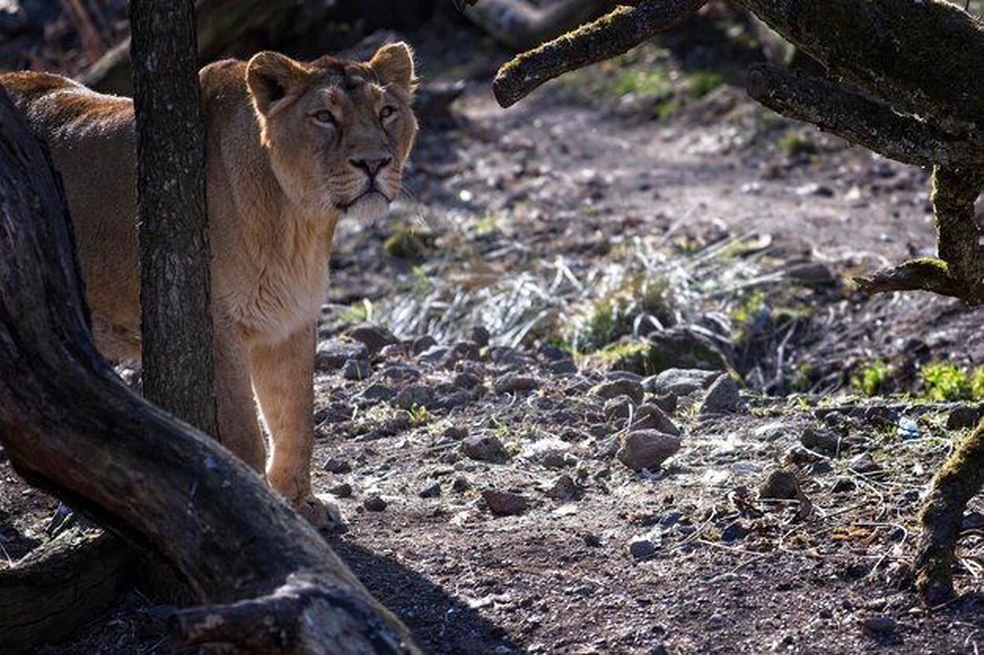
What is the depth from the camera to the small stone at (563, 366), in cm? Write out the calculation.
Edge pixels: (547, 367), (574, 363)
Actual size across the view ≈ 14.0 cm
Size in the image = √((574 - 547)² + (367 - 363)²) = 27 px
Focal length ≈ 3020 px
Distance from the camera = focal length · actual size / size in the image = 3020 · 14.0 / 27 = 1565.9 cm
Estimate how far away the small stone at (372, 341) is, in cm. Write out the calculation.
Edge pixels: (345, 333), (399, 342)
Actual size across the view ≈ 29.4 cm
Size in the image = √((399 - 345)² + (342 - 333)²) = 55 px
Distance from the camera = focal length · actual size / size in the image = 3020 · 29.4 / 55 = 1614.3 cm
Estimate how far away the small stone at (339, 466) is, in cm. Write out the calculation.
Edge pixels: (323, 465), (352, 467)
Actual size across the view ≈ 12.1 cm
Size in the image = √((352 - 323)² + (467 - 465)²) = 29 px
Distance from the camera = focal length · actual size / size in the image = 3020 · 12.1 / 29 = 1260.1 cm
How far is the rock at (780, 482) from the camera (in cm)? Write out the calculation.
Edge pixels: (758, 492), (801, 492)
Actual size across the view ≈ 15.6 cm
Size in the image = 801 - 758 = 43 px
Distance from the camera = focal length · actual size / size in the image = 3020 · 15.6 / 43 = 1095.6 cm
